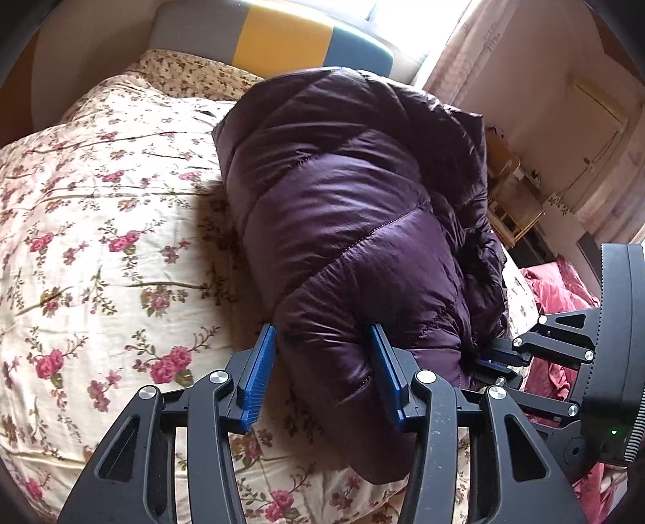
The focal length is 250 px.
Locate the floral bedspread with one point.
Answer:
[101,250]

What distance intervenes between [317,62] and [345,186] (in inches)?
41.79

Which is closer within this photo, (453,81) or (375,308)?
(375,308)

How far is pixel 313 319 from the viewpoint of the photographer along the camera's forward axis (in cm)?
11.8

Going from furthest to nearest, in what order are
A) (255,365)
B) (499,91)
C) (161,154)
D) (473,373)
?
(499,91) → (161,154) → (473,373) → (255,365)

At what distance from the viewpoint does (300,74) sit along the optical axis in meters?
0.154

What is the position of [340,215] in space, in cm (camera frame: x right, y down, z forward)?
(1.0, -2.9, 12.9)

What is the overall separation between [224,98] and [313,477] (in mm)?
1060

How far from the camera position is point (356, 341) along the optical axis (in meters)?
0.116

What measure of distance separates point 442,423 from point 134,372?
0.164 meters

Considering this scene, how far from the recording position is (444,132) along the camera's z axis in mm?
153

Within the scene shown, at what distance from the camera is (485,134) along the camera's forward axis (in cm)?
160.7

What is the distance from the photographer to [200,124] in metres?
0.318

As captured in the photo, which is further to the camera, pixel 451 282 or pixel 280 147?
pixel 280 147

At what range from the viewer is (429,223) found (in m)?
0.142

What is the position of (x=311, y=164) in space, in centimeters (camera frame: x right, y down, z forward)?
(-0.6, -6.6, 14.5)

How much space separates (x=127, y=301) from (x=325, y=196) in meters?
0.156

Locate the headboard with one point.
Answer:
[278, 44]

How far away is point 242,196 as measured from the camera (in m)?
0.161
